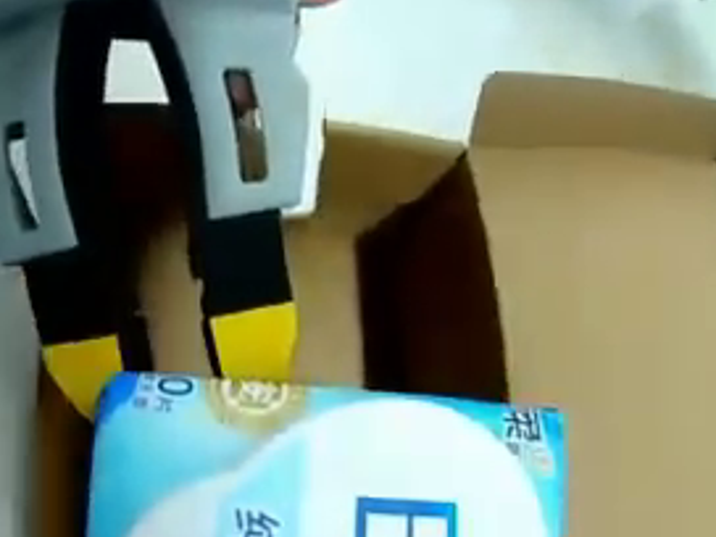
- I need the actual distance from the spot at 198,493 to the spot at 335,383, not the on-screen one. Round it.
- Straight line: 18 centimeters.
- From the camera's point of view, which is nearer: the spot at 198,493 or the spot at 662,114?
- The spot at 198,493 is nearer the lens.
- I'm trying to figure out if the spot at 335,383 or the spot at 264,206 is closer to the camera. Which?
- The spot at 264,206 is in front.
- What's the range from the camera to the spot at 204,264? Round it.
- That's 12 centimeters.
